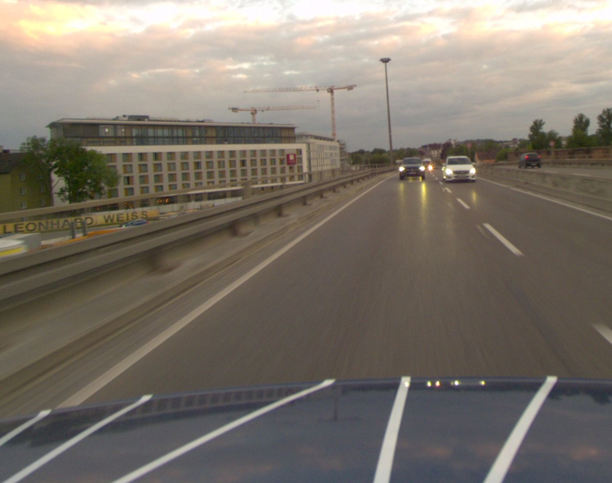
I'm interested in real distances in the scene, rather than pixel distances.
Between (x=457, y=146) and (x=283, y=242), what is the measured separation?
4083 centimetres

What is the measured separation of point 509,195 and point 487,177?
43.2 ft

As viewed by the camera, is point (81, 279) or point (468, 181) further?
point (468, 181)

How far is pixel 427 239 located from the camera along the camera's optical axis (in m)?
8.55

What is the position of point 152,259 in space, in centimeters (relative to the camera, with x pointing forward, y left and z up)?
(592, 176, -16)

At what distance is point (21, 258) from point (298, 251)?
76.2ft

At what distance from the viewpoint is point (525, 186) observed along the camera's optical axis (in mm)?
17628

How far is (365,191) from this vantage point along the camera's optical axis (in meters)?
21.3

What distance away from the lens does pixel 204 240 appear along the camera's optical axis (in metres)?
7.83

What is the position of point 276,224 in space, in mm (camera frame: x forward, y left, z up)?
(10803, 612, 420)

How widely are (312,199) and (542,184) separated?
10.2 m

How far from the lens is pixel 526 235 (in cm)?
798

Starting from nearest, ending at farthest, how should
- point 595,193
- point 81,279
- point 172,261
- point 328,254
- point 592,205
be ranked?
point 81,279 < point 172,261 < point 328,254 < point 592,205 < point 595,193

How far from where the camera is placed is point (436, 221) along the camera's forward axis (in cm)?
1032

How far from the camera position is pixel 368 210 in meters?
13.6

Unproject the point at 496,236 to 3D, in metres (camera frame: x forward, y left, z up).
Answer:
(8.07, -3.76, 0.02)

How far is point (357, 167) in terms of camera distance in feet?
85.1

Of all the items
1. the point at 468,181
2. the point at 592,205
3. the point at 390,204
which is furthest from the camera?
the point at 468,181

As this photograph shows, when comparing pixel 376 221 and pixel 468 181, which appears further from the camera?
pixel 468 181

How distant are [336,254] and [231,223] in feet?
6.27

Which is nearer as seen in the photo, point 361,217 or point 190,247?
point 190,247

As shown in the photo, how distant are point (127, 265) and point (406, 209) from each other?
916 centimetres

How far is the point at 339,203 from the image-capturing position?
1549 centimetres
